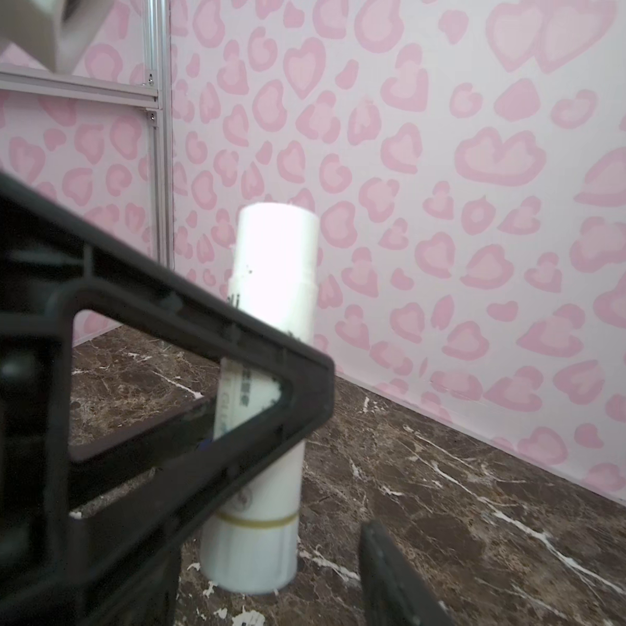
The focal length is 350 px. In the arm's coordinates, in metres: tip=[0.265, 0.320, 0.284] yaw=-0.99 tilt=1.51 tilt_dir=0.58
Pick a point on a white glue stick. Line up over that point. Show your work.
White glue stick: at (252, 531)
Going straight down, the gripper lands at: (264, 514)
Gap right in the picture ≈ -0.003 m
Gap up in the picture ≈ -0.009 m
Picture right, in the arm's axes = (cos(yaw), sin(yaw)) = (cos(-0.99), sin(-0.99)) = (0.549, -0.836)
Picture up, in the arm's axes = (-sin(yaw), cos(yaw)) = (0.836, 0.549)
Move = gap right × picture right + gap up × picture up = -0.003 × (0.549, -0.836) + (-0.009) × (0.836, 0.549) = (-0.009, -0.002) m
Target = tip + move = (0.265, 0.320) + (-0.009, -0.002) = (0.256, 0.318) m
Distance to move = √((-0.009)² + (-0.002)²) = 0.009 m
Lined up before the move (within 0.02 m)? 0.009 < 0.02, so yes
